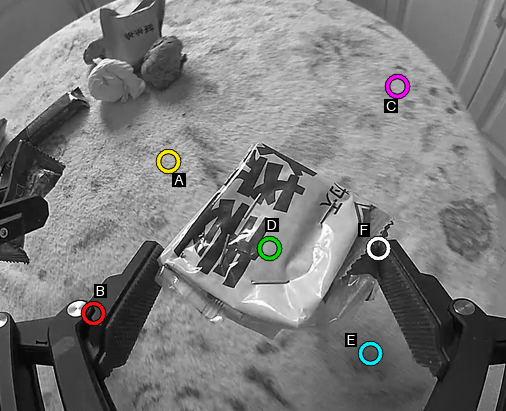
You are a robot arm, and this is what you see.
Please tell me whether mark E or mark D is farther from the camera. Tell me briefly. As for mark E and mark D, the farther away is mark E.
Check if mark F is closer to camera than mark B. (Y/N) N
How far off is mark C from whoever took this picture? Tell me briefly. The z-distance from the camera to mark C is 20.6 cm.
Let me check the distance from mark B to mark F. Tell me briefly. The actual distance between mark B and mark F is close to 10.0 cm.
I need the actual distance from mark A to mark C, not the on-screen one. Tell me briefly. The Euclidean distance from mark A to mark C measures 17.7 cm.
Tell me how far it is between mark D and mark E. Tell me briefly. The distance of mark D from mark E is about 8.3 cm.
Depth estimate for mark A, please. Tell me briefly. In camera coordinates, mark A has a depth of 20.0 cm.
